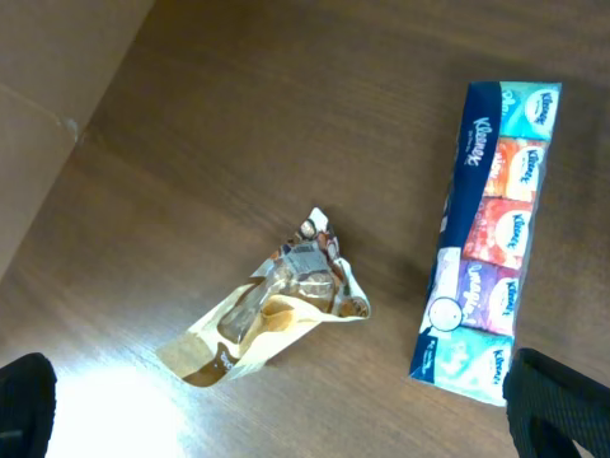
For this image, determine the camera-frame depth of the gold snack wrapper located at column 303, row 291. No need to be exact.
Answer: Roughly 379 millimeters.
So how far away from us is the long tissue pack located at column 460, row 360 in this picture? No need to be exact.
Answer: Somewhere near 320 millimeters.
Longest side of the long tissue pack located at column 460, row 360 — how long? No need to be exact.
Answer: Somewhere around 262 millimeters.
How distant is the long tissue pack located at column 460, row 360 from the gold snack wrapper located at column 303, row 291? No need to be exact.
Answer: About 143 millimeters apart.
